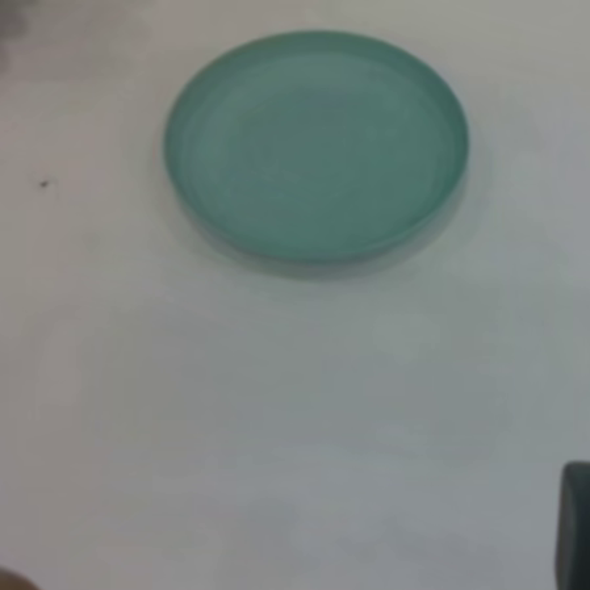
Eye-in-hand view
Width across the green plate, please. I need it in millimetres. Reply in plain English. Just about 204 millimeters.
